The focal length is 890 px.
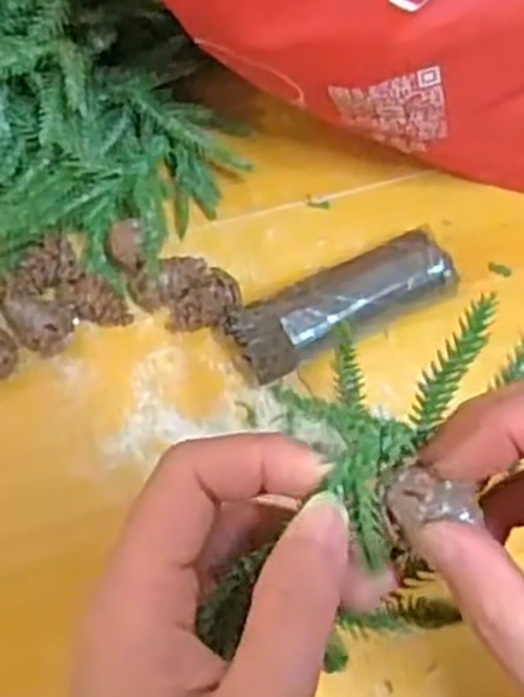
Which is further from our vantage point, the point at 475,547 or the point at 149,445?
the point at 149,445

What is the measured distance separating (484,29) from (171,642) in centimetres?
26.2

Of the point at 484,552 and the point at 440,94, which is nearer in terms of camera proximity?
the point at 484,552

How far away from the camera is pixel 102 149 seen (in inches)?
17.40

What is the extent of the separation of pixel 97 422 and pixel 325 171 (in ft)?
0.583

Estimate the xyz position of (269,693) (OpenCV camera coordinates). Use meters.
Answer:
(0.002, 0.075, 0.200)

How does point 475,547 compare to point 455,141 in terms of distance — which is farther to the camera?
point 455,141

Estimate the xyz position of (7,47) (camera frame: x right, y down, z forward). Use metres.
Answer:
(-0.113, -0.136, 0.407)

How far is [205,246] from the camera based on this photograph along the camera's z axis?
0.454 m

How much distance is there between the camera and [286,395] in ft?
1.385

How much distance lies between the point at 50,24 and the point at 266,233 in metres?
0.141

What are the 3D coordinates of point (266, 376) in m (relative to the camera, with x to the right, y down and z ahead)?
(0.003, 0.012, 0.409)

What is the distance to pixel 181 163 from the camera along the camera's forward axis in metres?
0.466

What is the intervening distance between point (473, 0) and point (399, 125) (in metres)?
0.083

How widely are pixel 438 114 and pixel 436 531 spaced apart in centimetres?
23.8

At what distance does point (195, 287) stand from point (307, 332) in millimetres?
61

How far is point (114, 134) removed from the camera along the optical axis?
44.8cm

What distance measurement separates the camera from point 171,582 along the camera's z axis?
0.682 ft

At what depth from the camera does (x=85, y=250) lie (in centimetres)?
45.2

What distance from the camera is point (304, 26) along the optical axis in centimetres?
35.1

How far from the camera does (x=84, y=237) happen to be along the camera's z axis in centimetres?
45.5

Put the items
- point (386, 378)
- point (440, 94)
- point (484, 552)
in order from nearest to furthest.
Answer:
point (484, 552) → point (440, 94) → point (386, 378)

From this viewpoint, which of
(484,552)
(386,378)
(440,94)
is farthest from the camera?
(386,378)
